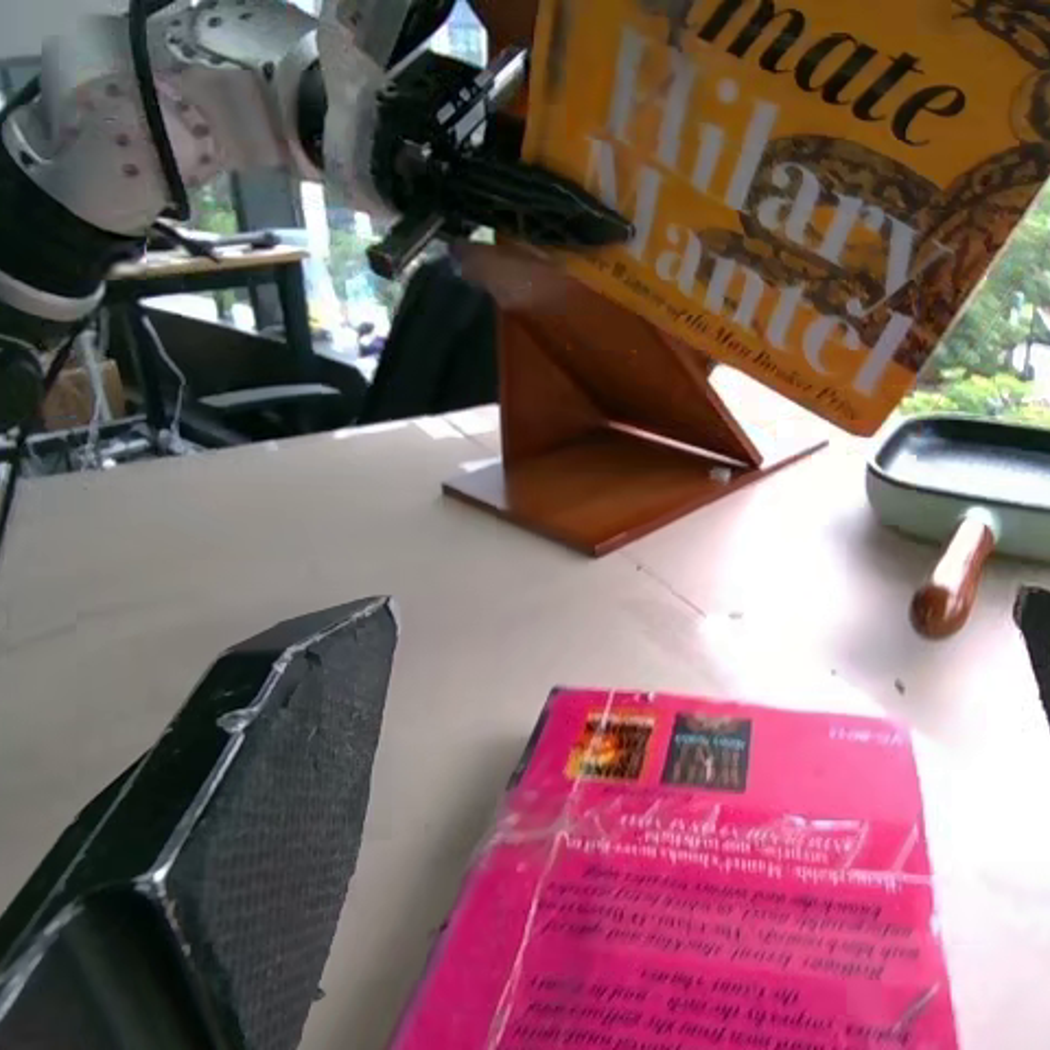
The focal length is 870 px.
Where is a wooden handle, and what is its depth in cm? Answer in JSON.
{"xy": [939, 611], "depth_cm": 40.7}
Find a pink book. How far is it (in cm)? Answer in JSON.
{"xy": [703, 876], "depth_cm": 27.5}
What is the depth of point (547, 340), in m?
0.65
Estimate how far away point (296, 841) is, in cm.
7.2
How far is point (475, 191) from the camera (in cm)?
31.8
